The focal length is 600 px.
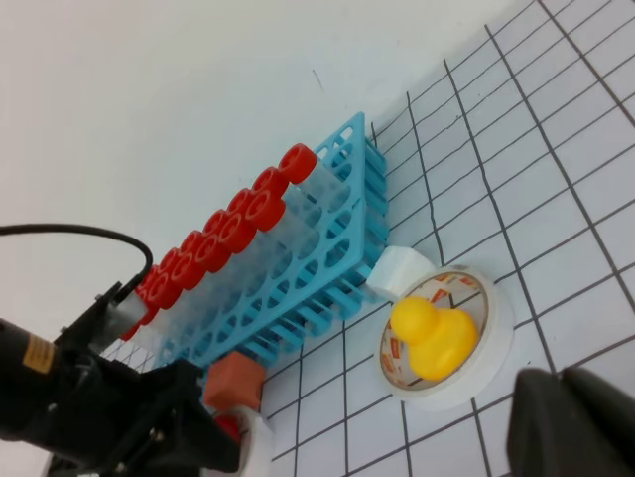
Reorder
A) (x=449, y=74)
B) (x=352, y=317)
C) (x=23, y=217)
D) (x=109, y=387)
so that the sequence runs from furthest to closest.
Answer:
(x=23, y=217) > (x=449, y=74) > (x=352, y=317) > (x=109, y=387)

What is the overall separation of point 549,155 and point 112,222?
56.2 centimetres

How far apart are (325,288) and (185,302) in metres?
0.137

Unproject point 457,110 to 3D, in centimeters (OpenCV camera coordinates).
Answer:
(14.0, -13.5, 56.2)

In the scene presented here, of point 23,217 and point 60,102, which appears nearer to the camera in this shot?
point 60,102

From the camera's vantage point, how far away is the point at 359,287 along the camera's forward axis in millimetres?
489

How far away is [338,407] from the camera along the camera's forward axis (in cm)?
43.9

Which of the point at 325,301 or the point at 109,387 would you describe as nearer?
the point at 109,387

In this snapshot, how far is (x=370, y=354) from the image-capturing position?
450 mm

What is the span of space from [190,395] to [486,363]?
0.181 meters

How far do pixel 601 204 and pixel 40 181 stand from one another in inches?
25.34

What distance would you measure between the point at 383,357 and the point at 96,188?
0.495m

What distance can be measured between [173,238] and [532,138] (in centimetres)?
50.2

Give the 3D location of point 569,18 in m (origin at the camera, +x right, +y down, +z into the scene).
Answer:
(0.224, -0.203, 0.521)

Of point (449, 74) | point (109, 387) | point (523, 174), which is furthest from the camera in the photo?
point (449, 74)

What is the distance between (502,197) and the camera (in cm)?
44.8

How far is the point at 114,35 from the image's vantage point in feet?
2.077

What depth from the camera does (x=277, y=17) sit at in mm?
618

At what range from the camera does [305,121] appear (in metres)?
0.695

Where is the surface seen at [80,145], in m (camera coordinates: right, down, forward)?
(-0.269, -0.131, 0.722)

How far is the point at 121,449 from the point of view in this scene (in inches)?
14.07

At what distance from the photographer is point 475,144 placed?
51.1 centimetres

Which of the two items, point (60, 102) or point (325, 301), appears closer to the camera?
point (325, 301)
